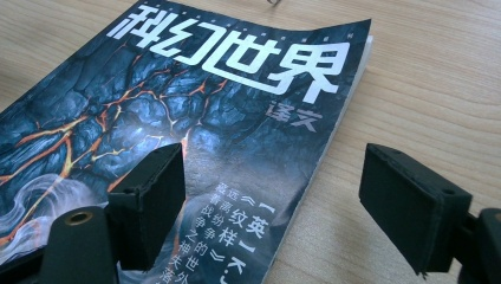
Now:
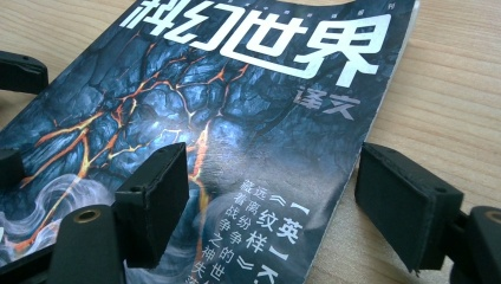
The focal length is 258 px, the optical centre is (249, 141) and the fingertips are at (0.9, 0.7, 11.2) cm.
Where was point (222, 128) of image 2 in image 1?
[201, 135]
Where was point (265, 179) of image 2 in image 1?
[237, 182]
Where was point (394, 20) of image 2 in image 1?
[351, 48]
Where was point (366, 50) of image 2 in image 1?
[329, 72]
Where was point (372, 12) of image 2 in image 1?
[335, 39]
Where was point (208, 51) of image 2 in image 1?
[191, 65]
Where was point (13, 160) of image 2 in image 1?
out of view
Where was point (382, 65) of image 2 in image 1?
[341, 86]
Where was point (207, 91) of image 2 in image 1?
[188, 102]
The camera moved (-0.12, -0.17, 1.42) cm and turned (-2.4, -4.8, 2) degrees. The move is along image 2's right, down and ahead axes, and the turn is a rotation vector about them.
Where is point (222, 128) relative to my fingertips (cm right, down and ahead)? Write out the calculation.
Same point in image 1: (201, 135)
Lens distortion: small
With the camera's turn undone = (201, 135) rotated by (2.4, 4.8, -2) degrees = (223, 126)
Disparity in y = 126 - 128 = -2 px, too small to triangulate
Depth by eye ≈ 12.0 cm
Right of the camera = (x - centre x) * depth / focal length = (222 - 249) * 12.0 / 258 = -1.3 cm
Down from the camera = (y - centre y) * depth / focal length = (128 - 141) * 12.0 / 258 = -0.6 cm
From the fingertips = (right, down, depth) - fingertips = (-1.3, -0.6, 12.0) - (0.9, 0.7, 11.2) = (-2.2, -1.3, 0.8) cm
Between the fingers? maybe
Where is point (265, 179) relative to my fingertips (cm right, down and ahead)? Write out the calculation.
Same point in image 1: (237, 182)
Lens distortion: small
With the camera's turn undone = (237, 182) rotated by (2.4, 4.8, -2) degrees = (260, 171)
Disparity in y = 171 - 179 = -8 px, too small to triangulate
Depth by eye ≈ 10.4 cm
Right of the camera = (x - centre x) * depth / focal length = (265 - 249) * 10.4 / 258 = 0.6 cm
Down from the camera = (y - centre y) * depth / focal length = (179 - 141) * 10.4 / 258 = 1.5 cm
From the fingertips = (right, down, depth) - fingertips = (0.6, 1.5, 10.4) - (0.9, 0.7, 11.2) = (-0.3, 0.8, -0.8) cm
Between the fingers? yes
